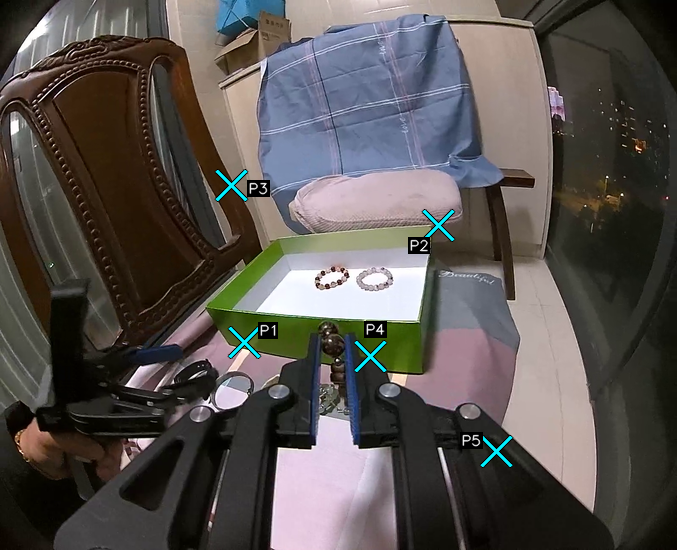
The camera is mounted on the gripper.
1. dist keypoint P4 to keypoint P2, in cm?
about 27.7 centimeters
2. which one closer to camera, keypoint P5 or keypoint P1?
keypoint P5
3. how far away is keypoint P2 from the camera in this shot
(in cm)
about 42.0 centimeters
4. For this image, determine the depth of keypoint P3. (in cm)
about 44.3 centimeters
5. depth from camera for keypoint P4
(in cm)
about 25.0 centimeters
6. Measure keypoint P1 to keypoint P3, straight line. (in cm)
about 29.2 centimeters
